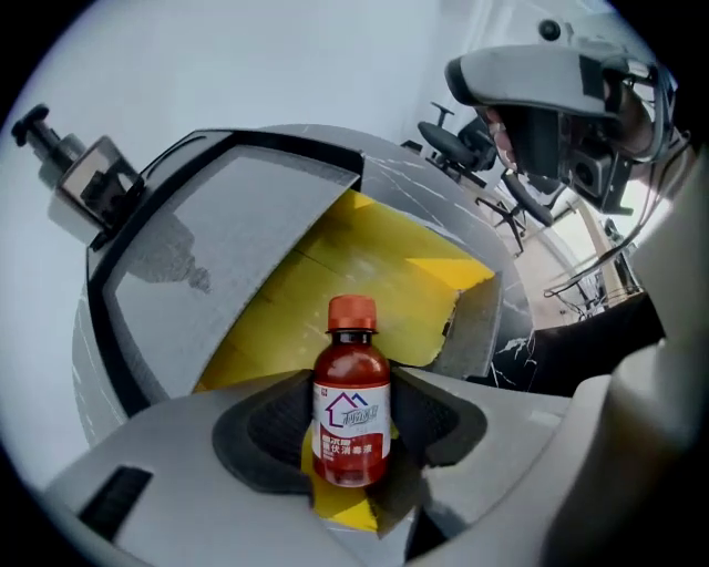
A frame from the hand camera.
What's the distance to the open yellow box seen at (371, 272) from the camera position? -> 14.2 cm
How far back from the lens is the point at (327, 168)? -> 10.5 cm
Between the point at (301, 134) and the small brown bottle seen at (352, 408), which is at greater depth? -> the point at (301, 134)
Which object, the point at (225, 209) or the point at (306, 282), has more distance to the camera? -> the point at (306, 282)
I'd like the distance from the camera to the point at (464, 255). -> 11.0 cm
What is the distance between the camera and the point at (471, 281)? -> 12.6 cm
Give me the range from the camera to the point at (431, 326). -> 13.1 cm
